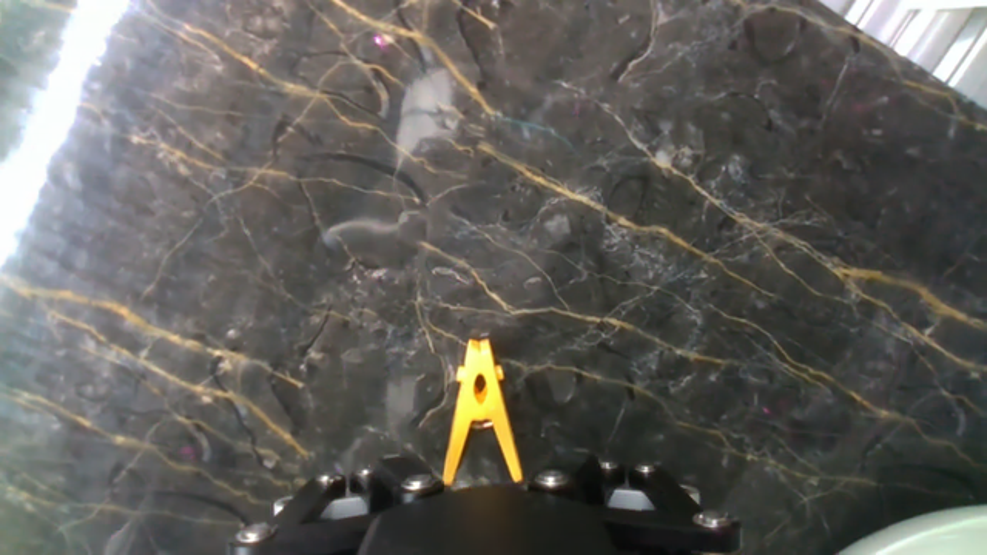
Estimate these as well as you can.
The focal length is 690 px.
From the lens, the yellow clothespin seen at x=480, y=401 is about 10.1 in away.
